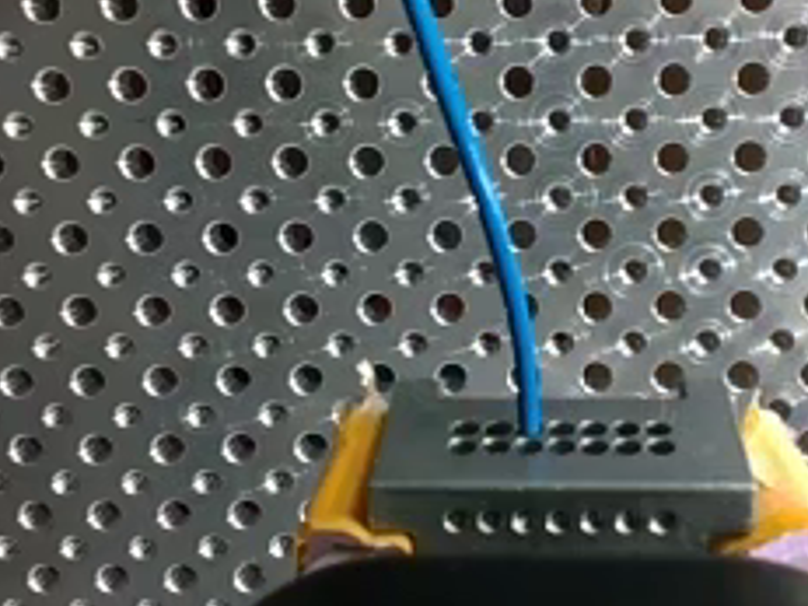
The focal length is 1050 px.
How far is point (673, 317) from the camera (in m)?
0.29
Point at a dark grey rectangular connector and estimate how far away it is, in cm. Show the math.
Position in the image: (631, 481)
Edges: (376, 467), (746, 467)
Span in the image = 746 - 376 = 370 px
True span ≈ 4.0 cm
Depth = focal length · true span / span in the image = 1050 · 4.0 / 370 = 11.4 cm
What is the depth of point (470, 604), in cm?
7.9
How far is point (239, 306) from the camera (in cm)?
29.2
